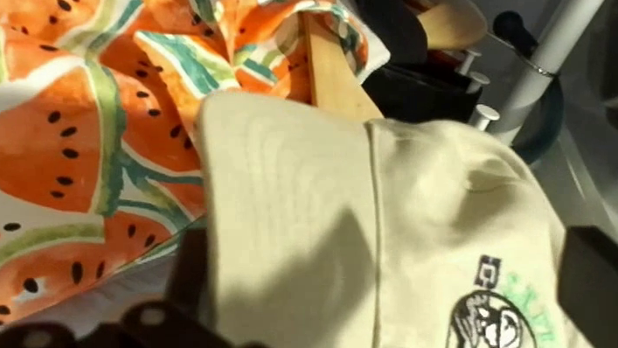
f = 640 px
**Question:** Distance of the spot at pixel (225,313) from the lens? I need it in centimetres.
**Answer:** 14.3 cm

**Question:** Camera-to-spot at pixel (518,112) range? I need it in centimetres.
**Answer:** 57.0 cm

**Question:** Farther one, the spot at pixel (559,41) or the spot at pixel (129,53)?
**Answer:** the spot at pixel (559,41)

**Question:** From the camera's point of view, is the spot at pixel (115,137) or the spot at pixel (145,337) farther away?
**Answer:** the spot at pixel (115,137)

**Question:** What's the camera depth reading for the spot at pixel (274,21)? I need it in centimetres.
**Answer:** 35.2 cm

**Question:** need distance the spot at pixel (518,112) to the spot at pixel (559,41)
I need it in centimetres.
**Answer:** 6.6 cm

